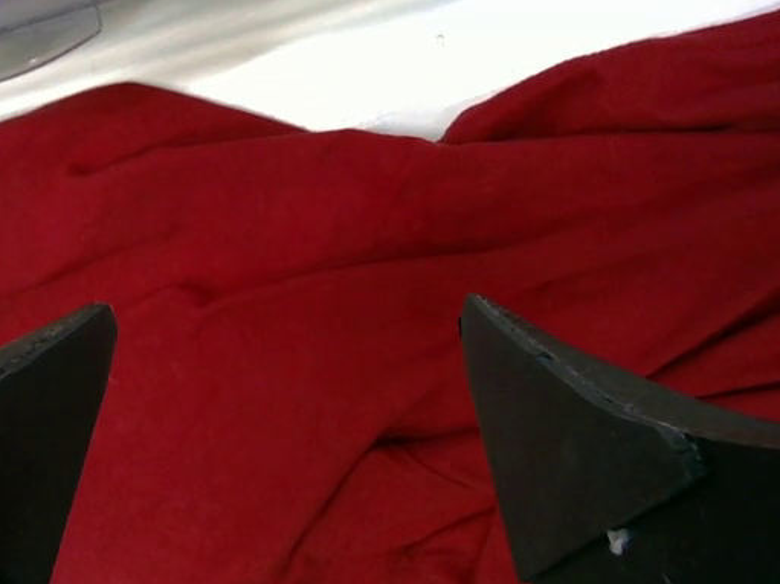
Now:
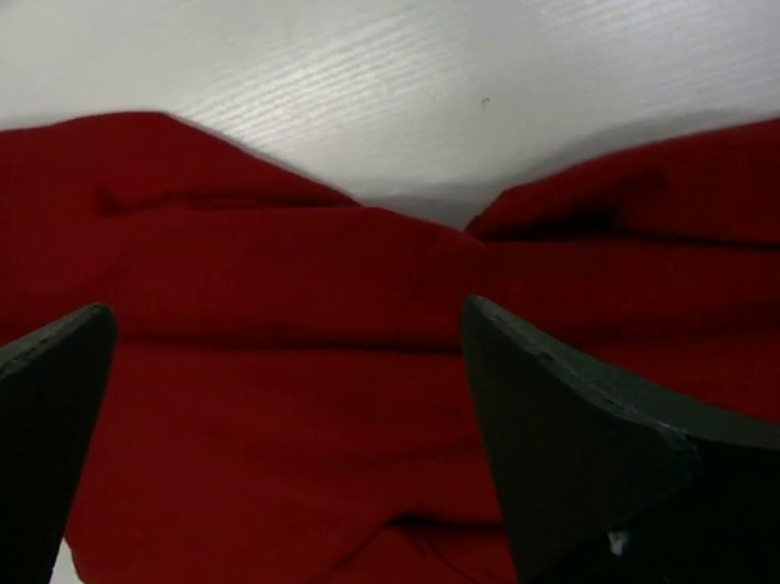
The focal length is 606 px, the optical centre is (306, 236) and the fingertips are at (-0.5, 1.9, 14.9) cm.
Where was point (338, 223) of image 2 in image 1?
[310, 148]
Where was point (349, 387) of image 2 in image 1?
[330, 307]
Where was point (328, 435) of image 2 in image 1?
[311, 362]
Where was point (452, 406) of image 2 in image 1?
[430, 313]
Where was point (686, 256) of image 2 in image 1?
[626, 141]
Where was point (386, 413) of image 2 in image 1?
[368, 330]
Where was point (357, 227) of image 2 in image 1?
[334, 149]
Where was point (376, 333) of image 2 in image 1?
[355, 247]
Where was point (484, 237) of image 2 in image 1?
[455, 140]
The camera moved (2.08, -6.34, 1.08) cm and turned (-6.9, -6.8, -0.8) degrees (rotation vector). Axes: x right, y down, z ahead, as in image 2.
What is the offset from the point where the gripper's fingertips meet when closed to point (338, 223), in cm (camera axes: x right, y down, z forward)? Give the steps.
In image 1: (310, 148)
Lens distortion: small
Without the rotation = (310, 148) rotated by (6.9, 6.8, 0.8) degrees = (385, 71)
Parallax in y = 71 - 223 = -152 px
Pixels from centre = 71 - 236 = -165 px
Depth = (focal length * move down - pixels from centre * move ahead) / parallax = (606 * (-6.34) - (-165) * 1.08) / (-152) = (-3842.04 - (-178.2)) / (-152) = -3663.84 / (-152) = 24.1 cm
Right of the camera = (x - centre x) * depth / focal length = (338 - 306) * 24.1 / 606 = 1.3 cm
Down from the camera = (y - centre y) * depth / focal length = (223 - 236) * 24.1 / 606 = -0.5 cm
Offset = (right, down, depth) - fingertips = (1.3, -0.5, 24.1) - (-0.5, 1.9, 14.9) = (1.8, -2.4, 9.2) cm
If I closed now, would that point be between the fingertips? no
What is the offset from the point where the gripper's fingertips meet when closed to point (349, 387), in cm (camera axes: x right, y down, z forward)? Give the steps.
In image 1: (330, 307)
Lens distortion: small
Without the rotation = (330, 307) rotated by (6.9, 6.8, 0.8) degrees = (402, 235)
Parallax in y = 235 - 387 = -152 px
Pixels from centre = 235 - 236 = -1 px
Depth = (focal length * move down - pixels from centre * move ahead) / parallax = (606 * (-6.34) - (-1) * 1.08) / (-152) = (-3842.04 - (-1.08)) / (-152) = -3840.96 / (-152) = 25.3 cm
Right of the camera = (x - centre x) * depth / focal length = (349 - 306) * 25.3 / 606 = 1.8 cm
Down from the camera = (y - centre y) * depth / focal length = (387 - 236) * 25.3 / 606 = 6.3 cm
Offset = (right, down, depth) - fingertips = (1.8, 6.3, 25.3) - (-0.5, 1.9, 14.9) = (2.3, 4.4, 10.4) cm
If I closed now, would that point be between the fingertips? no
